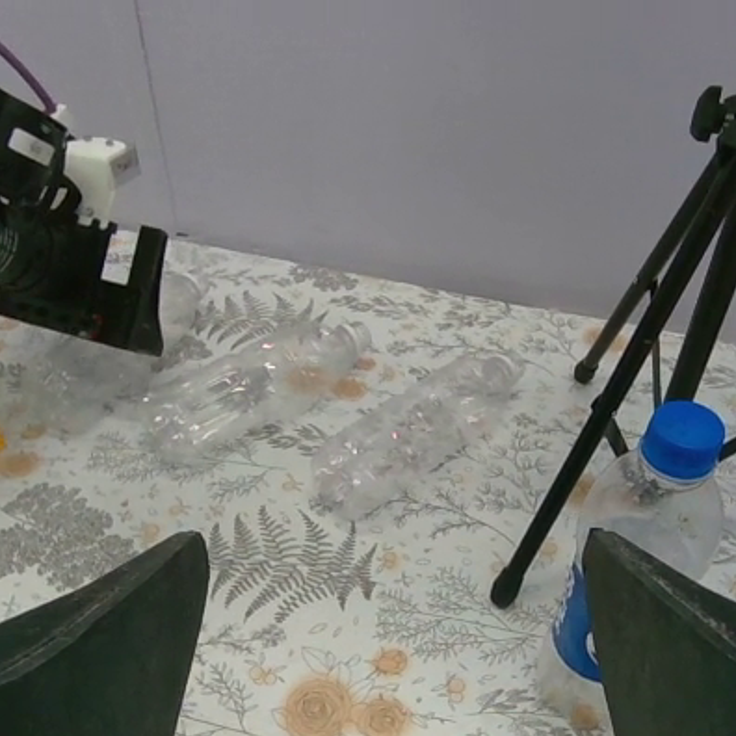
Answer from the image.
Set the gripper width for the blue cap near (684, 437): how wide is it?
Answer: Approximately 2.8cm
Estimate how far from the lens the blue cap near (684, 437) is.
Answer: Approximately 28.8cm
